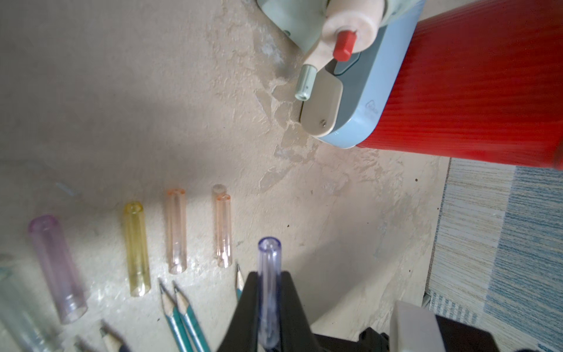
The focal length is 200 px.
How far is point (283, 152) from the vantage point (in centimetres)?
15.8

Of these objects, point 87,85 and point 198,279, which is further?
point 198,279

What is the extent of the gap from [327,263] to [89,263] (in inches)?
7.92

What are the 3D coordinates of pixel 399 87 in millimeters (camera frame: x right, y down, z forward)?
(94, -58, 146)

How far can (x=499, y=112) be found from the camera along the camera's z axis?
4.35 inches

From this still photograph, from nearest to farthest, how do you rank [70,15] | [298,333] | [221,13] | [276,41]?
[298,333] < [70,15] < [221,13] < [276,41]

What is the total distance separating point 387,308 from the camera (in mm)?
359

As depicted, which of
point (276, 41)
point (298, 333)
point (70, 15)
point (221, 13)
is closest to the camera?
point (298, 333)

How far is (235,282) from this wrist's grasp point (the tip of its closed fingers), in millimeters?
67

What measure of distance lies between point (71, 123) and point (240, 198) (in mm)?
93

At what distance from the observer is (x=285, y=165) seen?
0.530 feet

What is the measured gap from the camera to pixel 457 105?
0.403ft

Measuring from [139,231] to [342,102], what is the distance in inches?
5.63

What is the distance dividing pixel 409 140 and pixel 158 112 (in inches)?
7.07

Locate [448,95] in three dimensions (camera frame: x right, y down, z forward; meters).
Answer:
(0.112, -0.045, 0.125)

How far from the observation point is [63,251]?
0.09 m

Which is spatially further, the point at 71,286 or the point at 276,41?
the point at 276,41

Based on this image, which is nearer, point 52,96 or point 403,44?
point 52,96

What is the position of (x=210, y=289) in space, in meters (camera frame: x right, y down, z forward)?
(-0.043, 0.078, 0.137)

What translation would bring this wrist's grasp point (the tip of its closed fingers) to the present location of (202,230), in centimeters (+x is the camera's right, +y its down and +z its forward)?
(-4.6, -1.4, 3.3)

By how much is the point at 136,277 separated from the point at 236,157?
8.5cm

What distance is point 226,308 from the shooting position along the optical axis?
0.483 feet

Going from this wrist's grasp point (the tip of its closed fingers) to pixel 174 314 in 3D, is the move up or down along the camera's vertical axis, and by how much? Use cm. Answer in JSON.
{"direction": "down", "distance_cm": 3.4}

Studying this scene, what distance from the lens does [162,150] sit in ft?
0.36

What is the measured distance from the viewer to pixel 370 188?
0.26 m

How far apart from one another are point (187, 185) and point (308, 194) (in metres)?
0.11

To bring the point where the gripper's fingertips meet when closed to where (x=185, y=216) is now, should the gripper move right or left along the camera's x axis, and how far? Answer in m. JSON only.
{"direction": "left", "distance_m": 0.052}
